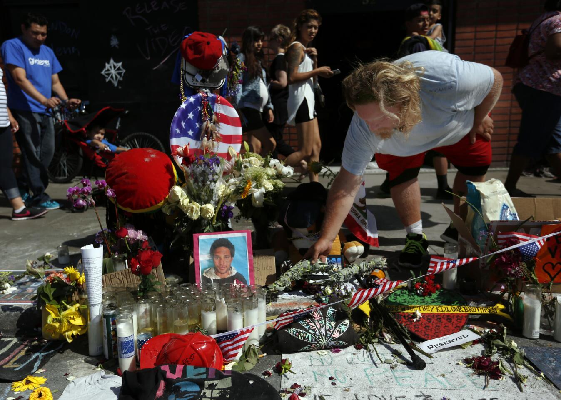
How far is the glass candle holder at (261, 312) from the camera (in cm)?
274.4
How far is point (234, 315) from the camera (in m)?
2.633
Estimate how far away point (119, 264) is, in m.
3.152
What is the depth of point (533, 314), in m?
2.740
